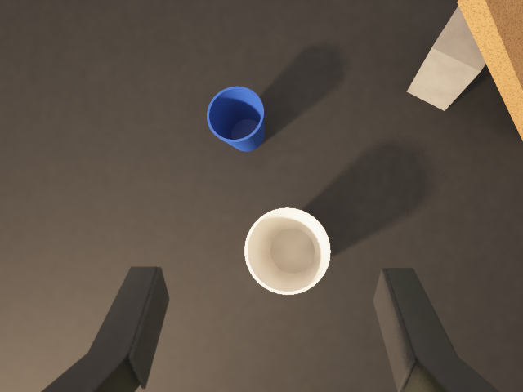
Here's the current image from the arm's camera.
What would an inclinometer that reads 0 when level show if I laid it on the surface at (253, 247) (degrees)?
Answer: about 82°
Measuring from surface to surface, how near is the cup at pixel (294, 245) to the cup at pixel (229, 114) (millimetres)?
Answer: about 93 millimetres
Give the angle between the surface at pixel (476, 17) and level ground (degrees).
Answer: about 90°
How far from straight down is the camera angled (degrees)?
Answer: about 12°
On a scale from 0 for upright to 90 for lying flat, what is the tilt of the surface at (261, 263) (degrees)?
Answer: about 8°
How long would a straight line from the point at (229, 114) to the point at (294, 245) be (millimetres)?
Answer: about 191 millimetres
